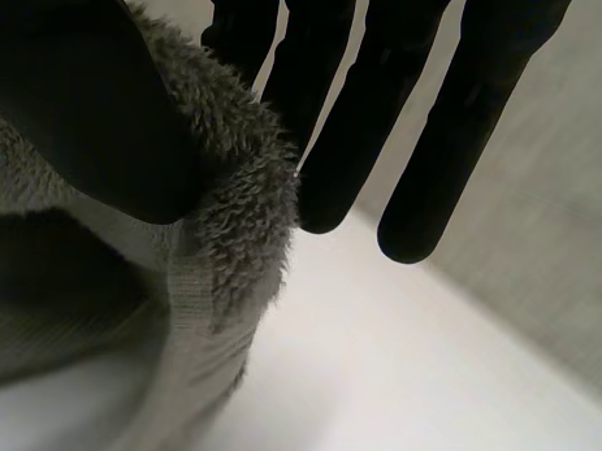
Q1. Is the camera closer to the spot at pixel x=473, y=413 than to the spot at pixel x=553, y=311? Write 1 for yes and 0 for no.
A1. 1

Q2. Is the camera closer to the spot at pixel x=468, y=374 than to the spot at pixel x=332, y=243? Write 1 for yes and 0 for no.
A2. 1

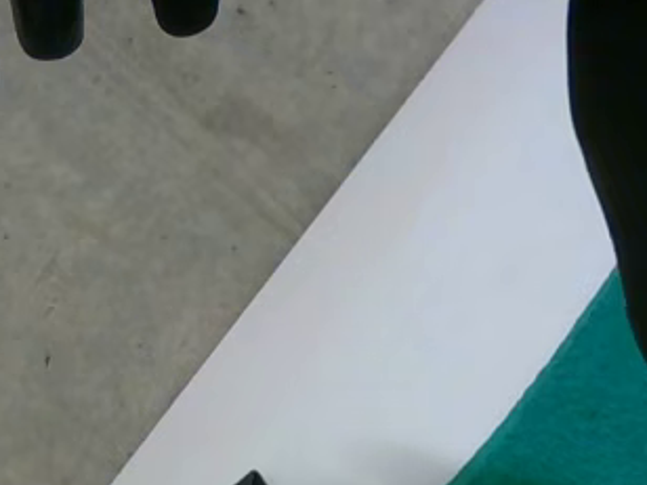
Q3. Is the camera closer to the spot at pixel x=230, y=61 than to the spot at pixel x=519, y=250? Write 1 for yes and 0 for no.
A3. 0

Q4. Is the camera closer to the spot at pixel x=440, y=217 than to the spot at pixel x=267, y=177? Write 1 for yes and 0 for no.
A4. 1

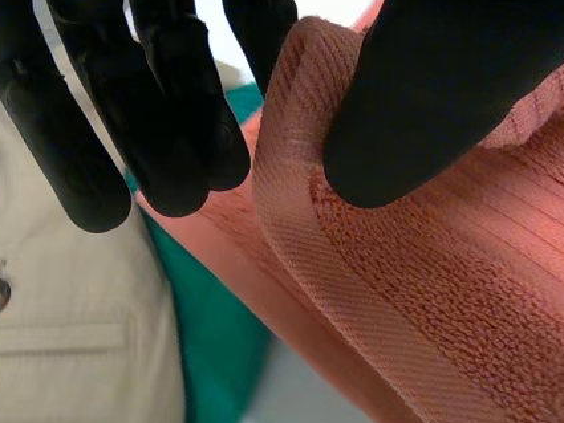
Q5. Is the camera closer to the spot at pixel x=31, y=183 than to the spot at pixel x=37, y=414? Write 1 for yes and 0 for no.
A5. 0

